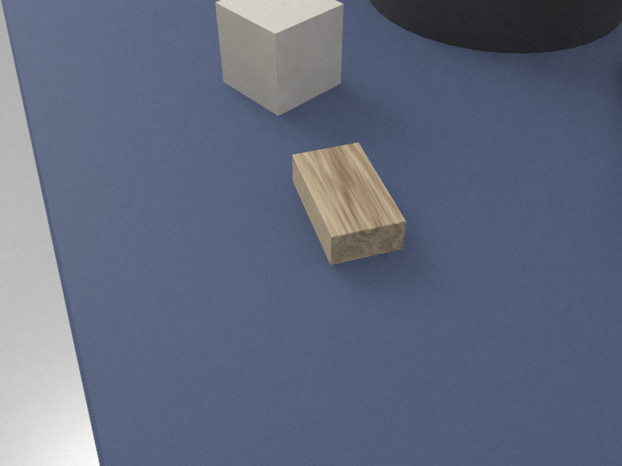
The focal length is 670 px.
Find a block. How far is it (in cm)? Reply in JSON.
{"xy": [347, 203], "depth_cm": 30.6}
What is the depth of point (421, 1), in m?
0.444
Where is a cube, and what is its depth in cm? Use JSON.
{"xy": [281, 49], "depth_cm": 36.3}
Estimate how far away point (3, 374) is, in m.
1.329
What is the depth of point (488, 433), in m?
0.242
